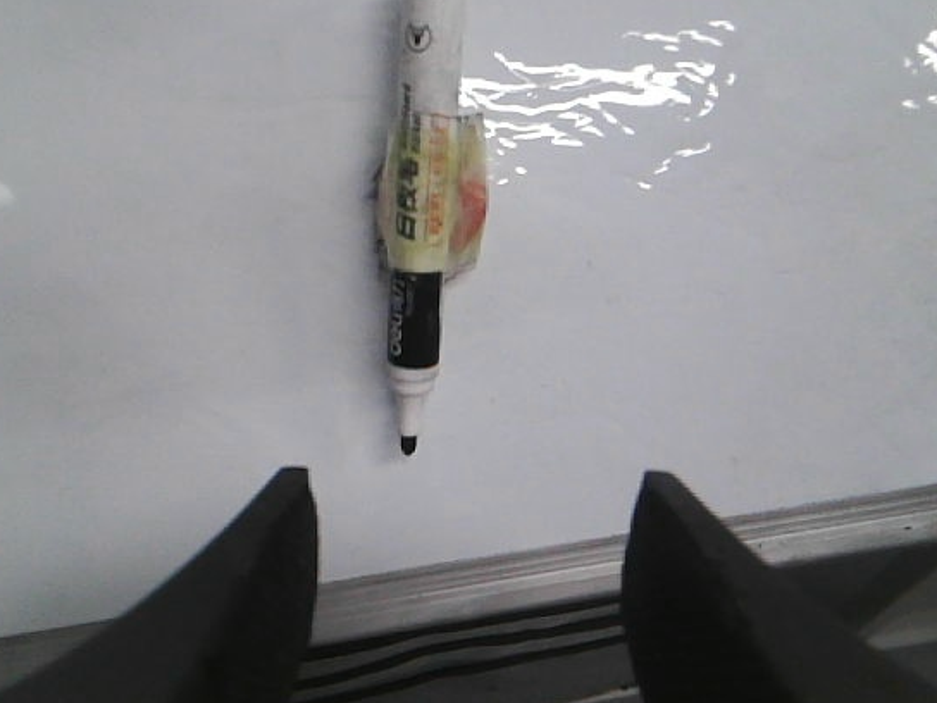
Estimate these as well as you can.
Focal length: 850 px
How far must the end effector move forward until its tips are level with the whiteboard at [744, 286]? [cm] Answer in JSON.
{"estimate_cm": 14}

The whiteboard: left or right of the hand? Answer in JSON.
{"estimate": "right"}

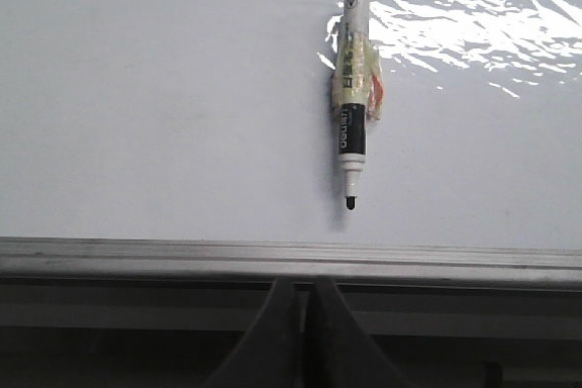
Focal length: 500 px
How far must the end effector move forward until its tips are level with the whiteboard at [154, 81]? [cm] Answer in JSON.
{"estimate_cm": 20}

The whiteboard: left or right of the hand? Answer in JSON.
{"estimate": "left"}

